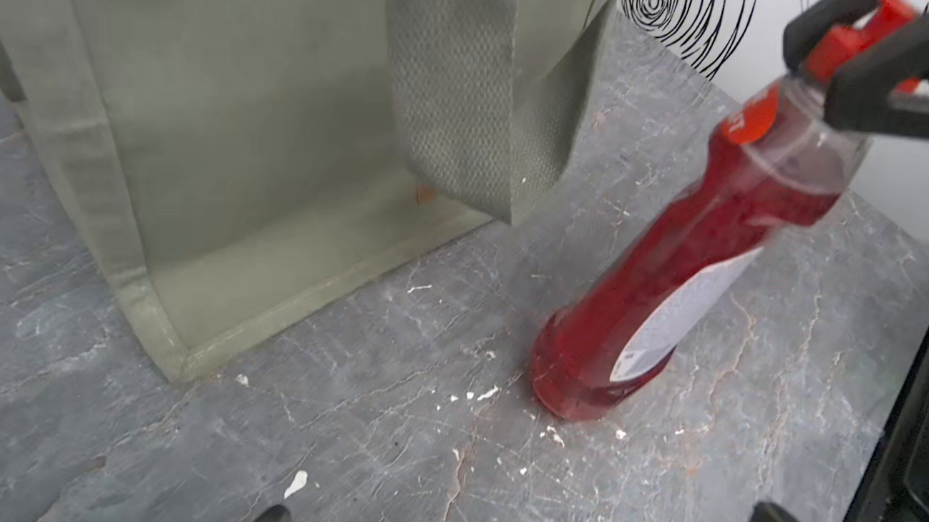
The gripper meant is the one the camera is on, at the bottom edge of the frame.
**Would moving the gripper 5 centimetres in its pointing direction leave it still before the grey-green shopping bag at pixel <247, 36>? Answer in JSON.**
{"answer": true}

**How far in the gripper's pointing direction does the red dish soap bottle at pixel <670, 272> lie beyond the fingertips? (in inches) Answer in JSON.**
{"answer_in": 3.9}

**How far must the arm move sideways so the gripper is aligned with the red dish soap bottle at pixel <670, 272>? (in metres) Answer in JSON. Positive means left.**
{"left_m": -0.058}

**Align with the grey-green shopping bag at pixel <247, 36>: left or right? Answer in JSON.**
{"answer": "left"}

